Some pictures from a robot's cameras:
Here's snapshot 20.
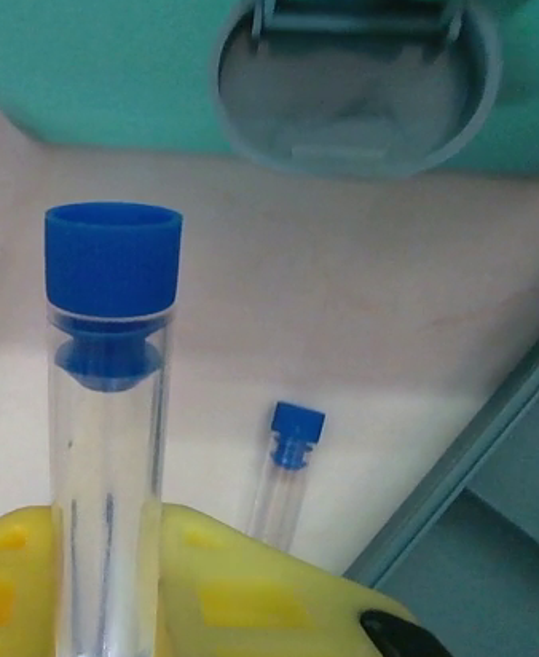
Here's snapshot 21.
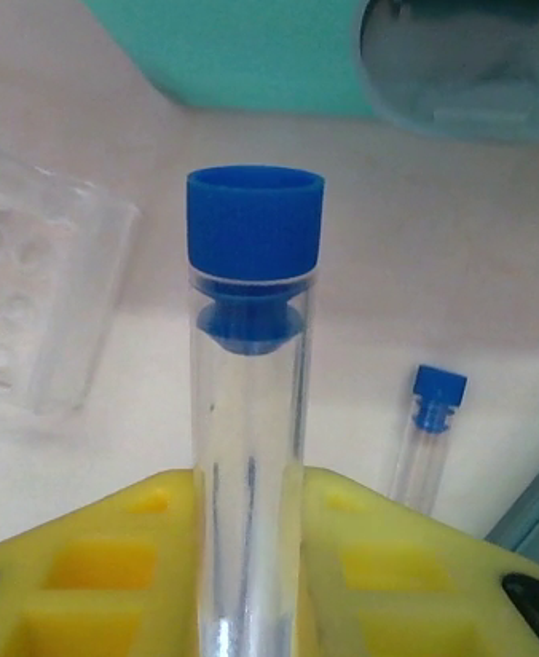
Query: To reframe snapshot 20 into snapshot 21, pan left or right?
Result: Left
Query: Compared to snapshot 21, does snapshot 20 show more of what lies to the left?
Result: No
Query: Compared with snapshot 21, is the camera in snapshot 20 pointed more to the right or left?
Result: Right
